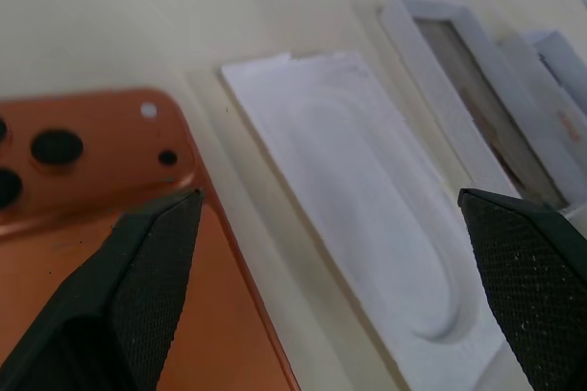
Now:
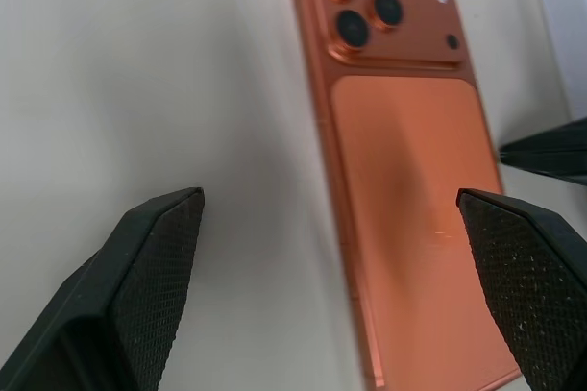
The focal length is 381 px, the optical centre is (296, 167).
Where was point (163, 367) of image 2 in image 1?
on the gripper
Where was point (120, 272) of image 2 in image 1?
on the gripper
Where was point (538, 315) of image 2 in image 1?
on the gripper
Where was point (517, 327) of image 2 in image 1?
on the gripper
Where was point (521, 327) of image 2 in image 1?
on the gripper
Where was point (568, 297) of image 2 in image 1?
on the gripper
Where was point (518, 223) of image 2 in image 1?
on the gripper
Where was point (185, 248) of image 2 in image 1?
on the gripper
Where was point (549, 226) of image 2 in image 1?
on the gripper
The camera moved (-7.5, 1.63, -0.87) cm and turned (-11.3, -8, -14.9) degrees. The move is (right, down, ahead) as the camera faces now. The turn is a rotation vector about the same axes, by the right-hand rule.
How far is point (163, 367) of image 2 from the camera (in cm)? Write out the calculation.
Match in image 1: it moves with the camera, so can't triangulate
Depth ≈ 7.4 cm
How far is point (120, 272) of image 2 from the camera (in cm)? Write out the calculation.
Match in image 1: it moves with the camera, so can't triangulate
Depth ≈ 6.0 cm
